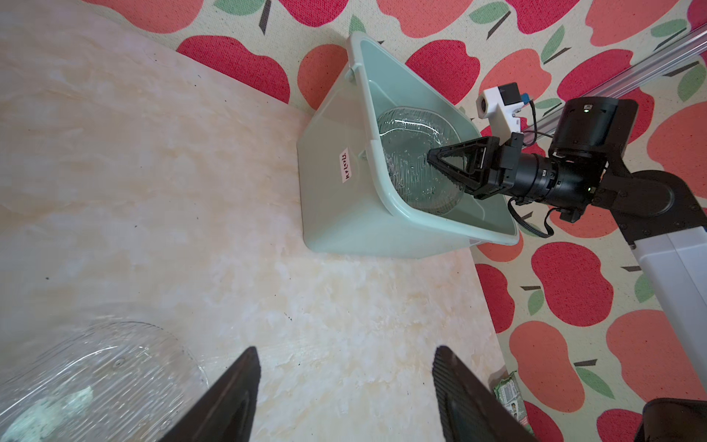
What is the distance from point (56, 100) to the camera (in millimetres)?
255

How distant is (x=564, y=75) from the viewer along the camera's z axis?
1.818ft

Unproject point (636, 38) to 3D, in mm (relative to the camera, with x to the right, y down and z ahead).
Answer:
(580, -334, 495)

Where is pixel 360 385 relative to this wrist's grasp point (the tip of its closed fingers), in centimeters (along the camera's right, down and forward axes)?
(1.9, 17.5, 25.9)

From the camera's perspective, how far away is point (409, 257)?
1.689 ft

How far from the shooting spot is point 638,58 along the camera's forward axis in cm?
53.6

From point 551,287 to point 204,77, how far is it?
0.86 meters

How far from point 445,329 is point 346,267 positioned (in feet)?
0.90

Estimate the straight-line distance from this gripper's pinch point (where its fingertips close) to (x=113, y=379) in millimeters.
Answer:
245

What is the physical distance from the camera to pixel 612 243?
556mm

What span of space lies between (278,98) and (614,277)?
806 millimetres

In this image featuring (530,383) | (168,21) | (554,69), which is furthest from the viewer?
(530,383)

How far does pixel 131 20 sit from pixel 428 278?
2.105 feet

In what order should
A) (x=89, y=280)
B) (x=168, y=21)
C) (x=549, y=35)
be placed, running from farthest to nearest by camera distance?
(x=549, y=35)
(x=168, y=21)
(x=89, y=280)

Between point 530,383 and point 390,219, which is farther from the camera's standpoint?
point 530,383

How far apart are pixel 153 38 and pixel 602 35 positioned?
0.80 metres

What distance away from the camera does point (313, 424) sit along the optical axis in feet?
0.97

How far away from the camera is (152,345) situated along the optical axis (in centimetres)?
23.4

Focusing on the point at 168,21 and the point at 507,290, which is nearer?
the point at 168,21

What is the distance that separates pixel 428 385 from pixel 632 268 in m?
0.51

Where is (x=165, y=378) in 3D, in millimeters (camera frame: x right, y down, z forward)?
(-171, 142, 231)

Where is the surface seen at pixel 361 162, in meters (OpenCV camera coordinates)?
(0.015, -0.056, 0.274)

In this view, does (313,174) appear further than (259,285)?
Yes

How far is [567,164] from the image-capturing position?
0.31 m

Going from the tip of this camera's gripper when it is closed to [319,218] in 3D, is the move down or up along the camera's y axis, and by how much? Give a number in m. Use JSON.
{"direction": "up", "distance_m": 0.048}

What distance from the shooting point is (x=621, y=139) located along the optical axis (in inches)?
10.96

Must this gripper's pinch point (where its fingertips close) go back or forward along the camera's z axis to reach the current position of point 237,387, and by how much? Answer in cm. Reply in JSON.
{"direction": "back", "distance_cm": 2.0}
